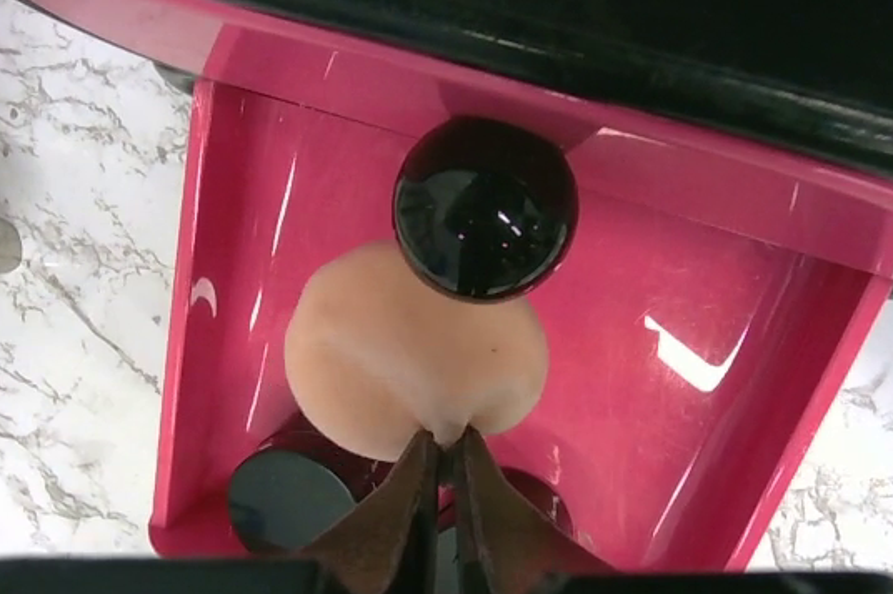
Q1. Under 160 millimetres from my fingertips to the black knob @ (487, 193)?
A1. Yes.

